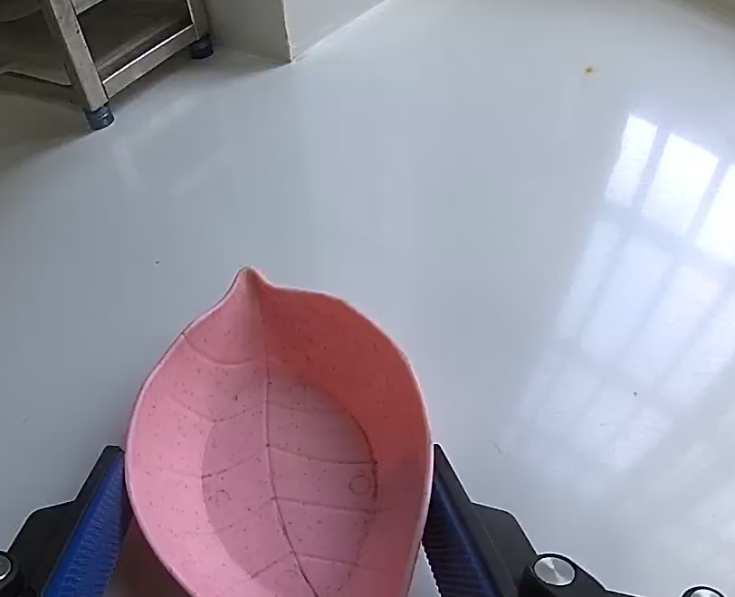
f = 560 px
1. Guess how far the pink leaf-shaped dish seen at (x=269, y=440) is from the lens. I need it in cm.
12.6 centimeters
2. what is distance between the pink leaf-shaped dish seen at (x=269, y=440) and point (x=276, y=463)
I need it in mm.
6 millimeters
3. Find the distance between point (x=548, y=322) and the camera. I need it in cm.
15.6 centimeters
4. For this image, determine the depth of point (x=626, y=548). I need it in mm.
115 millimeters
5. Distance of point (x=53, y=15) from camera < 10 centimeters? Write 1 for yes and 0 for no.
0
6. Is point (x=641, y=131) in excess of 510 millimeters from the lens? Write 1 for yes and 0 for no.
0
